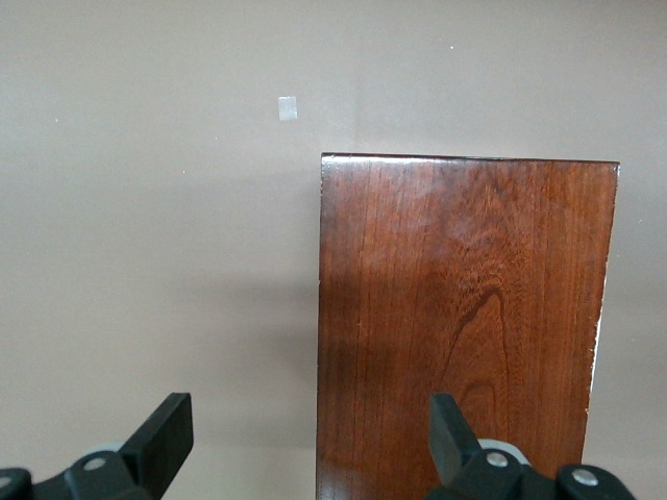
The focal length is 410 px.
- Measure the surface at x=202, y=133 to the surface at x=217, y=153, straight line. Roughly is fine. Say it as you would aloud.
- Three centimetres
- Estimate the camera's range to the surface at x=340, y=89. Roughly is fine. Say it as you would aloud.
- Fifty-three centimetres
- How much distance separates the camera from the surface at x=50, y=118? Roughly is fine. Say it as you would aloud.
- Fifty-four centimetres
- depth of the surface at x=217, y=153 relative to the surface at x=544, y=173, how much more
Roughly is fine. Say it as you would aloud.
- Twenty-one centimetres
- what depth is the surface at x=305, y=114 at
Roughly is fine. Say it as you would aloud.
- Fifty-four centimetres
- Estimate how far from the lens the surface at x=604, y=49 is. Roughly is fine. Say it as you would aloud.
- Fifty-two centimetres
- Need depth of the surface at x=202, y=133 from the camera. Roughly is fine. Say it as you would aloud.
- Fifty-five centimetres
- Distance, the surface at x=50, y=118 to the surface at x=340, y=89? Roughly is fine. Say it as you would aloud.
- Forty centimetres
